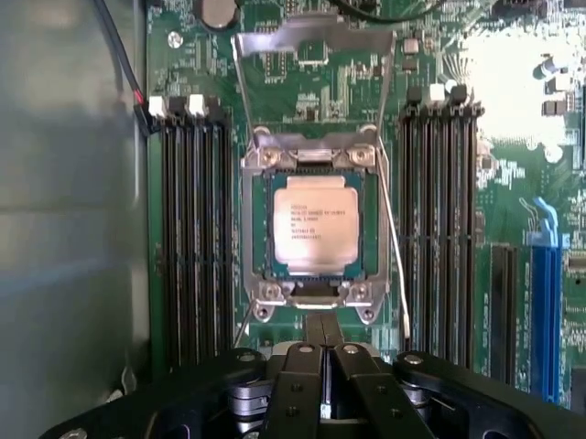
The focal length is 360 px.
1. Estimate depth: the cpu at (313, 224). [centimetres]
The distance between the lens and the cpu at (313, 224) is 18.3 centimetres.
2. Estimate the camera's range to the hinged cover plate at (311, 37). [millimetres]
From the lens, the hinged cover plate at (311, 37) is about 131 millimetres away.
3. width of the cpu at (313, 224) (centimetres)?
Measured across, the cpu at (313, 224) comes to 4.4 centimetres.
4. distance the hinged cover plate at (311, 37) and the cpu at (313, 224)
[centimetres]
Measured point to point, the hinged cover plate at (311, 37) and the cpu at (313, 224) are 8.6 centimetres apart.
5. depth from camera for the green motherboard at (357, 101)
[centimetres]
Seen from the camera, the green motherboard at (357, 101) lies at a depth of 18.7 centimetres.
